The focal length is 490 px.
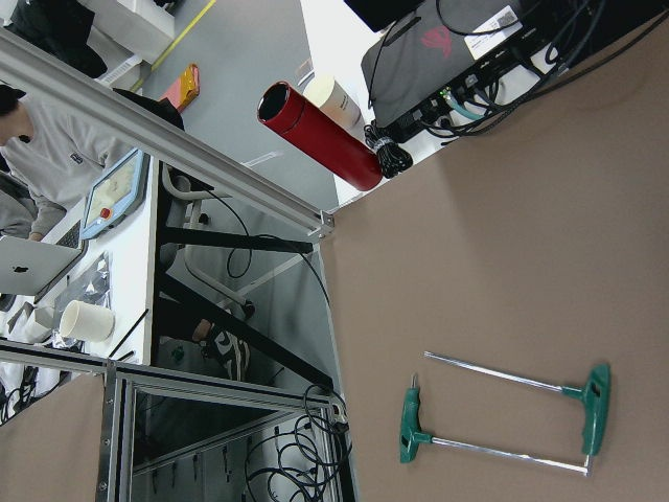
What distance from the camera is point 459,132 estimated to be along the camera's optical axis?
24.49 inches

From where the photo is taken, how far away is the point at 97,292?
1288 mm

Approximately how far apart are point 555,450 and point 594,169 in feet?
0.921

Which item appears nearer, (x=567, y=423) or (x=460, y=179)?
(x=567, y=423)

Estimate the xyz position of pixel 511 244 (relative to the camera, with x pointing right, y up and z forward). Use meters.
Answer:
(0.196, 0.011, 0.540)

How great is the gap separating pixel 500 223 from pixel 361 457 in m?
0.327

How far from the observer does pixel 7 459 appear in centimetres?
114.7

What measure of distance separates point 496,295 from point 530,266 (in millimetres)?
48

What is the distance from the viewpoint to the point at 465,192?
601mm

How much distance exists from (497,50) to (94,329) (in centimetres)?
103.0

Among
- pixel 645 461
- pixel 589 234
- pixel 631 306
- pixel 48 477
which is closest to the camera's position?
pixel 645 461

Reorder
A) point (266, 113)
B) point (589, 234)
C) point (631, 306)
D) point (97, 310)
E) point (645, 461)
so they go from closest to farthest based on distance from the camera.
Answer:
1. point (645, 461)
2. point (631, 306)
3. point (589, 234)
4. point (266, 113)
5. point (97, 310)

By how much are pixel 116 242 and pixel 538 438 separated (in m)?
1.204

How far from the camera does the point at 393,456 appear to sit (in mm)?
566

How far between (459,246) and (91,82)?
0.431 m

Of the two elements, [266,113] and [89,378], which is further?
[89,378]

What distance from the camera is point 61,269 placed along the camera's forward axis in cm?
147.8

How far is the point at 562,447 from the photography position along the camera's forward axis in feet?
1.448

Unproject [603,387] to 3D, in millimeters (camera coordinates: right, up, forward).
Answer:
(234, -116, 423)

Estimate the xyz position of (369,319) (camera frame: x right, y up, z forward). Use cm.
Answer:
(4.6, -8.7, 64.7)

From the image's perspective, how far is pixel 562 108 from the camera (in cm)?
54.5

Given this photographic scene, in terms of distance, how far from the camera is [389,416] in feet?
1.912

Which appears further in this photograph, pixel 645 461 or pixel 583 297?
pixel 583 297
